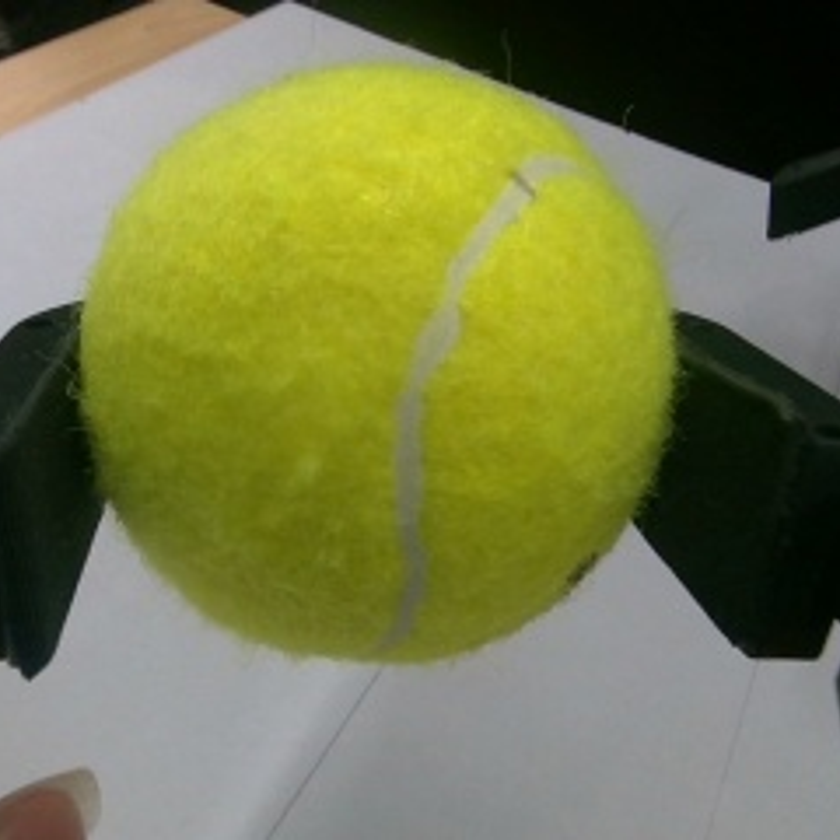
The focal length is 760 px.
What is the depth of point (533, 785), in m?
0.200
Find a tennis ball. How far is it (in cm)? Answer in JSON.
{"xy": [376, 327], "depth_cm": 5.6}
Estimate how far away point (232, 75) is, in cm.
45.4
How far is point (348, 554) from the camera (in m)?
0.060
